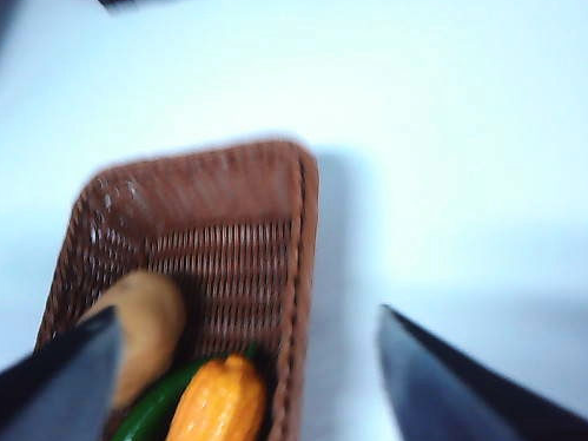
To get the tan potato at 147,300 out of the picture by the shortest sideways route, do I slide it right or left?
Left.

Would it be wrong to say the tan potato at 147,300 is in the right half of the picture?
Yes.

